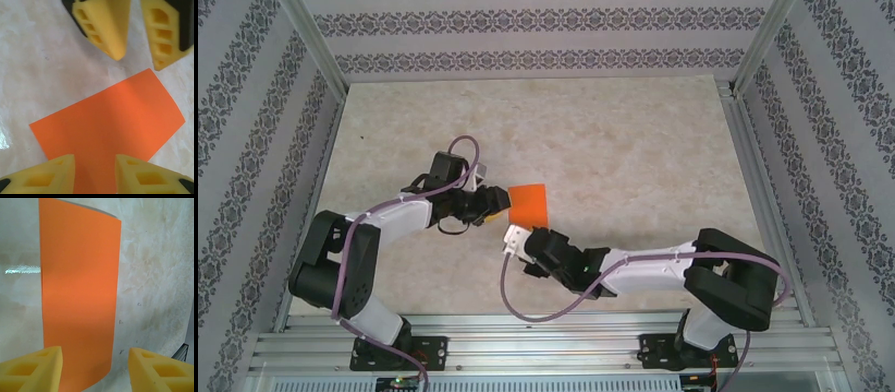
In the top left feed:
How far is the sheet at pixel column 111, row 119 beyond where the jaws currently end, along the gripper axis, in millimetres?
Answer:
90 millimetres
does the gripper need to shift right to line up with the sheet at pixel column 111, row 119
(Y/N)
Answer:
Y
